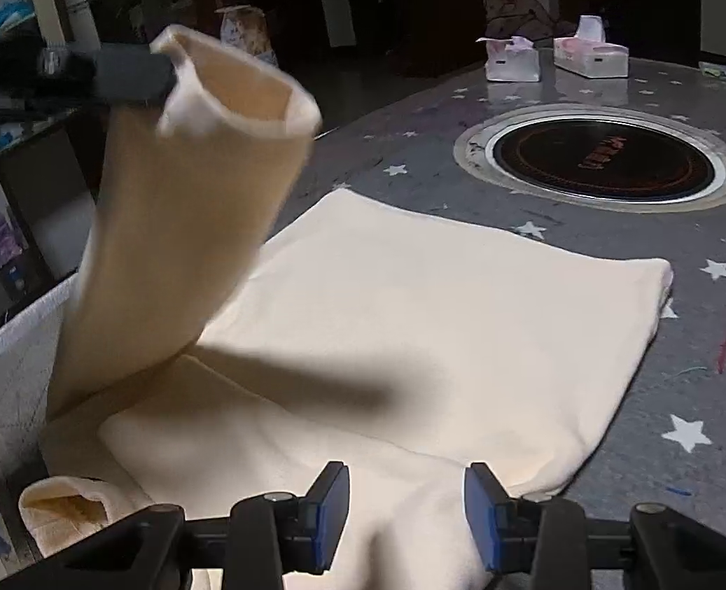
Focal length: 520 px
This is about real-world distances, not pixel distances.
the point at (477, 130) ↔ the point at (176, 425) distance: 19.2 inches
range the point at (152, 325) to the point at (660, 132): 23.2 inches
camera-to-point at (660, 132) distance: 21.1 inches
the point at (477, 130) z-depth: 23.3 inches
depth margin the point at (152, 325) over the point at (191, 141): 3.4 inches
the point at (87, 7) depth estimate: 63.1 inches
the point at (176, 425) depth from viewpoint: 10.1 inches
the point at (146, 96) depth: 5.2 inches
